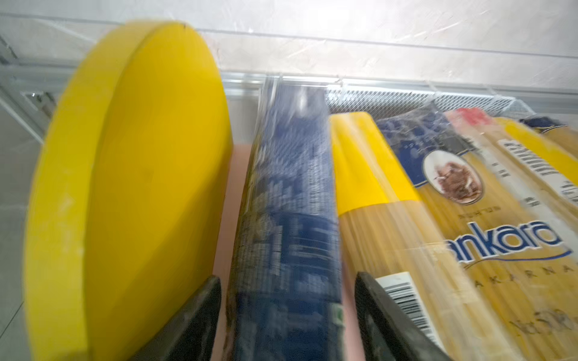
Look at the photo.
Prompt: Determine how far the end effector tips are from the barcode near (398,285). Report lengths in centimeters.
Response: I'd put it at 7.3 centimeters.

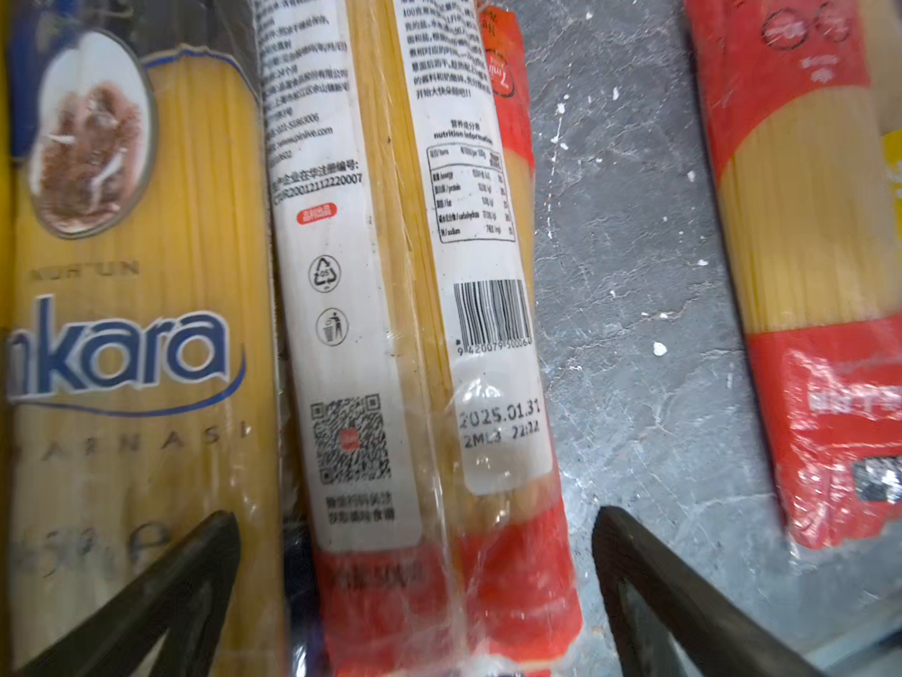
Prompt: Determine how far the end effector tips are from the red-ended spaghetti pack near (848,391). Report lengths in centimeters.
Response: I'd put it at 22.9 centimeters.

